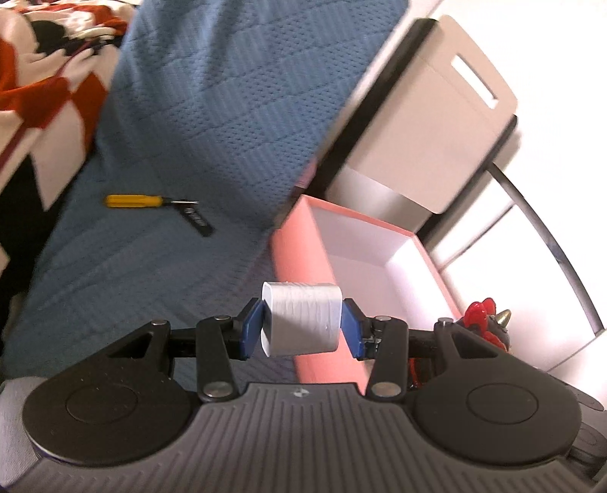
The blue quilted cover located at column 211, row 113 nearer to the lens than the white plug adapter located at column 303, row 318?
no
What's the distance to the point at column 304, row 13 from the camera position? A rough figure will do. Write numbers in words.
thirty centimetres
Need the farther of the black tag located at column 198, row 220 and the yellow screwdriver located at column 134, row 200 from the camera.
the black tag
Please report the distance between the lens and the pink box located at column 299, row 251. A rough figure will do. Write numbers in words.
forty-four centimetres
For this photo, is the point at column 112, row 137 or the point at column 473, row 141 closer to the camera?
the point at column 112, row 137
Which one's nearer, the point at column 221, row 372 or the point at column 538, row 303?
the point at column 221, row 372
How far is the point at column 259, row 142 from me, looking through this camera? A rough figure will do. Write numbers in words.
forty-three centimetres
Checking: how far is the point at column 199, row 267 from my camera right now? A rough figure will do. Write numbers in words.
forty-two centimetres
